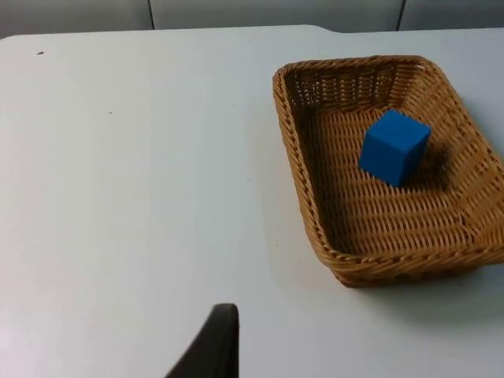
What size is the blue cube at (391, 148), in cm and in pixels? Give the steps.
Actual span ≈ 6.9 cm
Endpoints: (379, 177), (407, 116)
Span in the image = √((407 - 379)² + (177 - 116)²) = 67 px
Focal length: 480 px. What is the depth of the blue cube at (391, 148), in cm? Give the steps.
Depth = focal length · actual span / span in the image = 480 · 6.9 / 67 = 49.4 cm
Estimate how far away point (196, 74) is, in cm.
68.0
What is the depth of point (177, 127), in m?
0.604
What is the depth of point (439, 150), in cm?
53.7
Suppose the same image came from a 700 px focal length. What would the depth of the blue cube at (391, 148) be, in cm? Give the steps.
Depth = focal length · actual span / span in the image = 700 · 6.9 / 67 = 72.1 cm
